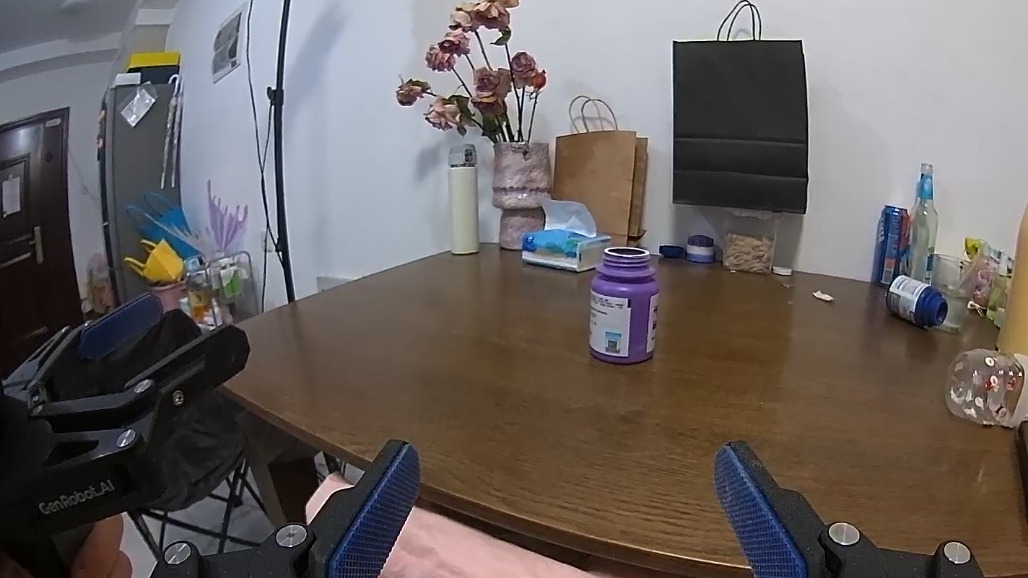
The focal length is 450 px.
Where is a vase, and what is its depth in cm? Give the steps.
Pixel: (523, 176)
Edge pixels: (492, 196), (547, 196)
Apparent size = 547 - 492 = 55 px
Actual size ≈ 11.8 cm
Depth = focal length × actual size / apparent size = 450 × 11.8 / 55 = 96.5 cm
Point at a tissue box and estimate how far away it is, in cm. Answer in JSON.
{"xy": [572, 251], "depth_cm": 74.7}
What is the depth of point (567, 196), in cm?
92.4
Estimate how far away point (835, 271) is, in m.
0.803
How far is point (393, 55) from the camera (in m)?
1.042
